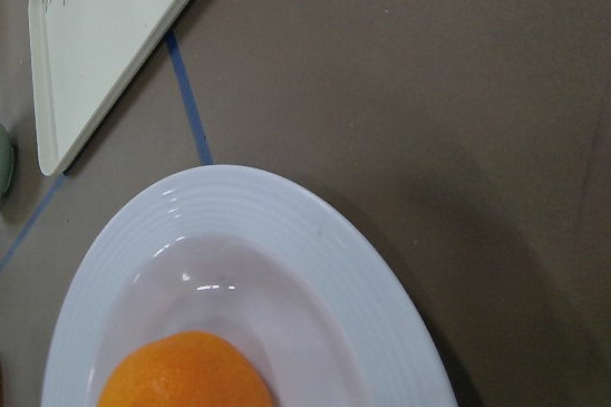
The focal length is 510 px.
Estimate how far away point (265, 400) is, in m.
0.20
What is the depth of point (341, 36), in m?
0.23
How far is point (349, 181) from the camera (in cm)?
21.9
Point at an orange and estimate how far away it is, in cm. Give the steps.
Pixel: (185, 375)
Endpoints: (112, 374), (258, 374)
Size in the image = 258 − 112 = 146 px
Physical size ≈ 6.2 cm
Depth = focal length × physical size ÷ size in the image = 510 × 6.2 ÷ 146 = 21.7 cm
